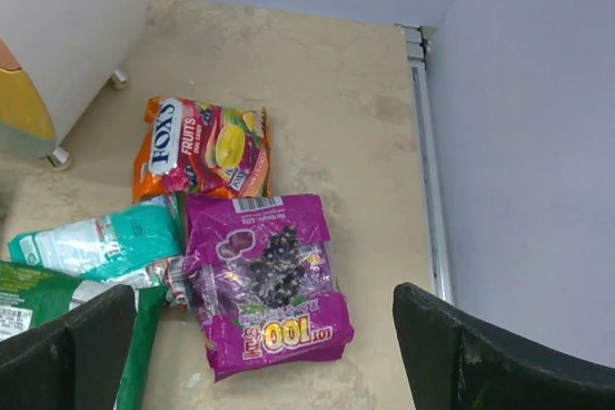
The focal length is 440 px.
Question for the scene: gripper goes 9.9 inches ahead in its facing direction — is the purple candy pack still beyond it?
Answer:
No
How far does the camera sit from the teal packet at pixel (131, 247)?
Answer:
16.4 inches
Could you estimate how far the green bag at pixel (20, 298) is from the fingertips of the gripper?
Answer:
12.3 inches
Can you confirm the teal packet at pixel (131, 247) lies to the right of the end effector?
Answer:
No
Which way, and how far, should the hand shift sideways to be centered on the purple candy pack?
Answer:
Right by 0.2 inches
